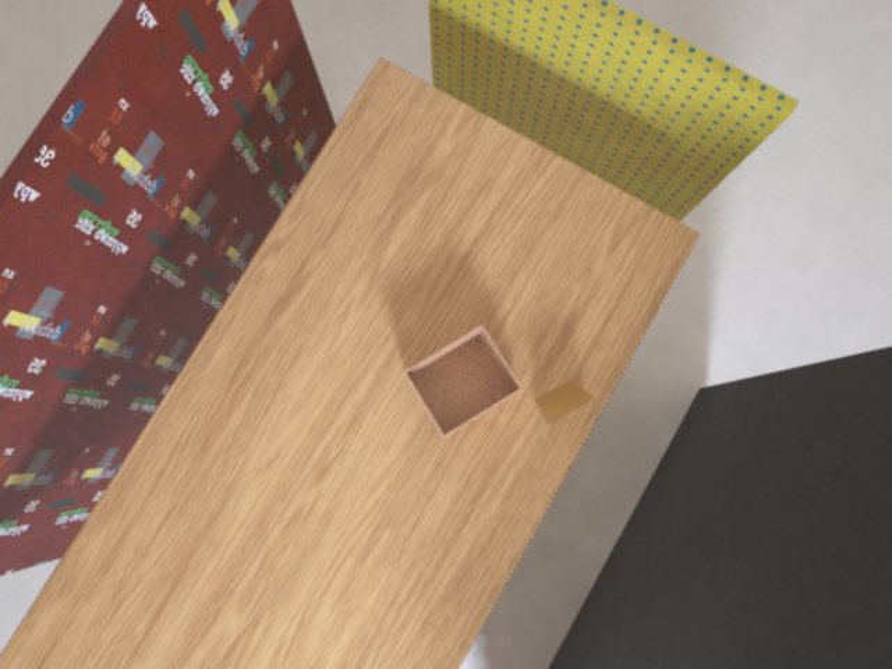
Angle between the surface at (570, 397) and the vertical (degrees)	28
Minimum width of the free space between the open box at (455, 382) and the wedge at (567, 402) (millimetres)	23
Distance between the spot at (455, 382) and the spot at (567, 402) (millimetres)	157
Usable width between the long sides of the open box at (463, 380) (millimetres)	95
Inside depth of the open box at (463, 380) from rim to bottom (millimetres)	55
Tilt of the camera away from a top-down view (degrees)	8
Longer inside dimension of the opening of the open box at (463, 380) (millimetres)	116
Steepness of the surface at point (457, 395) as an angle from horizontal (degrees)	0
